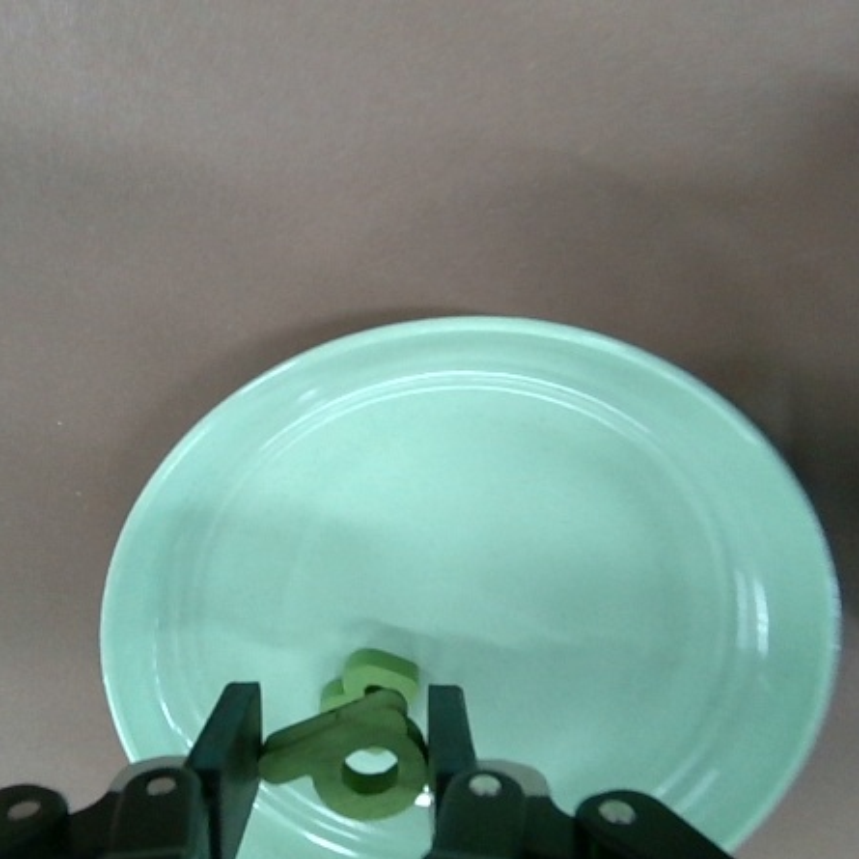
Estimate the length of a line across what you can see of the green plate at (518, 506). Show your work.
Real size ≈ 18.2 cm
Opposite edges: (133, 509), (838, 614)
Apparent size = √((838 - 133)² + (614 - 509)²) = 713 px
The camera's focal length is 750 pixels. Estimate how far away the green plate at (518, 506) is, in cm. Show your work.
Distance = focal length × real size / apparent size = 750 × 18.2 / 713 = 19.1 cm
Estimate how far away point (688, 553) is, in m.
0.210
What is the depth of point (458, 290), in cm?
19.5
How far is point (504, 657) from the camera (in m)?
0.226
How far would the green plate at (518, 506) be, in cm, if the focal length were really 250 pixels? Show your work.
Distance = focal length × real size / apparent size = 250 × 18.2 / 713 = 6.4 cm
